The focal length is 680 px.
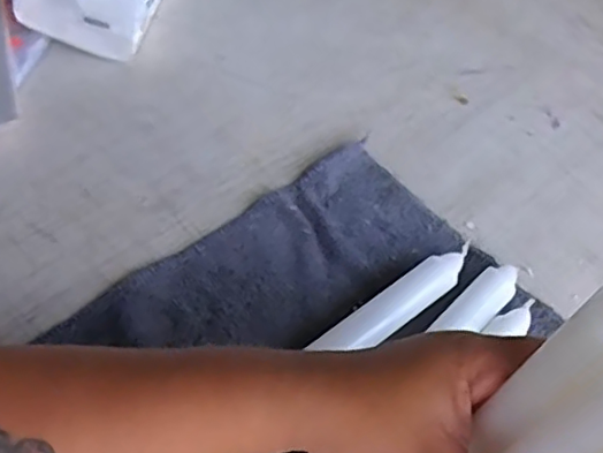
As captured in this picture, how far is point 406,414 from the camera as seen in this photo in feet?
0.830

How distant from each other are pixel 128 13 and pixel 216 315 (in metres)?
0.227

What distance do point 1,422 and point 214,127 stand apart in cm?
26.4

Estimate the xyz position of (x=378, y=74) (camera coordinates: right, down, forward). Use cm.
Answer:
(5.5, -11.0, 53.4)

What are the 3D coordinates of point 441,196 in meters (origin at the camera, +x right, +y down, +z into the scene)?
(0.092, -0.018, 0.470)

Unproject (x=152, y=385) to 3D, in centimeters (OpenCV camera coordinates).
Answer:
(-6.4, 6.9, 28.2)

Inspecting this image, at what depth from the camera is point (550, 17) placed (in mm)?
598

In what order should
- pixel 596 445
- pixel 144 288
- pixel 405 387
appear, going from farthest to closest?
pixel 144 288 > pixel 405 387 > pixel 596 445

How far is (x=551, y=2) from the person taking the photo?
2.001ft

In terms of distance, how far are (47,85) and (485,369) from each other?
0.373 meters

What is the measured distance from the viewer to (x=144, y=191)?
441mm

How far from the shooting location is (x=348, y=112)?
0.508 metres

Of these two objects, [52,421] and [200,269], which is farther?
[200,269]

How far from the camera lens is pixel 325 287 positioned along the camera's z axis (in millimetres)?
409

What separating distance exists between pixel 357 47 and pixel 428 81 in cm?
6.2

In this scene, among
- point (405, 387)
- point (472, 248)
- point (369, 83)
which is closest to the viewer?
point (405, 387)

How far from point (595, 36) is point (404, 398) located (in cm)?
44.1

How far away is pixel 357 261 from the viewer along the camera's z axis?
1.396 feet

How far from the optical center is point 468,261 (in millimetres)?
421

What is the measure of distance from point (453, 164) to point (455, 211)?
4.1 centimetres

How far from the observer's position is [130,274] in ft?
1.305

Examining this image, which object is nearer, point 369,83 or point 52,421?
point 52,421

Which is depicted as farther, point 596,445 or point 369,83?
point 369,83
